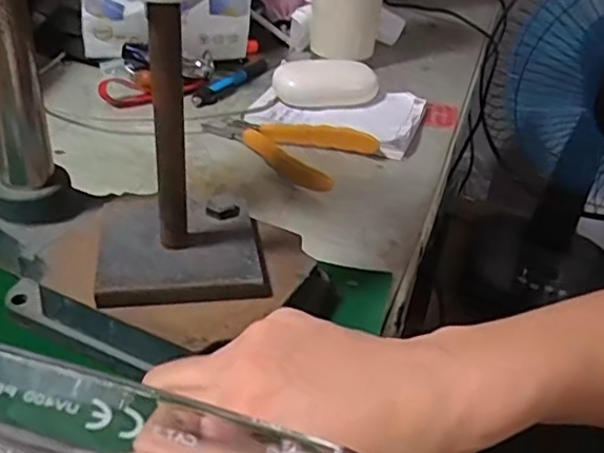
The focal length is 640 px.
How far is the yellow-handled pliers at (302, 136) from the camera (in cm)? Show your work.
Edges: (204, 130), (378, 141)
Real size across the view ≈ 13.9 cm
Apparent size = √((378 − 204)² + (141 − 130)²) = 174 px
Depth = focal length × real size ÷ apparent size = 640 × 13.9 ÷ 174 = 51.1 cm
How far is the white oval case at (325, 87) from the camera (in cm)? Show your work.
Edges: (272, 86), (378, 82)
Real size across the view ≈ 9.6 cm
Apparent size = √((378 − 272)² + (86 − 82)²) = 106 px
Depth = focal length × real size ÷ apparent size = 640 × 9.6 ÷ 106 = 58.0 cm
